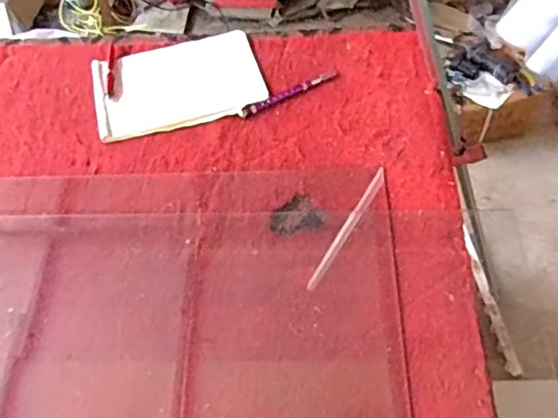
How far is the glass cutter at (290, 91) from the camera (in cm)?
86.3
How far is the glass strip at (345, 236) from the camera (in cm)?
70.9
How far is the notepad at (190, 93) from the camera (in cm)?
88.8
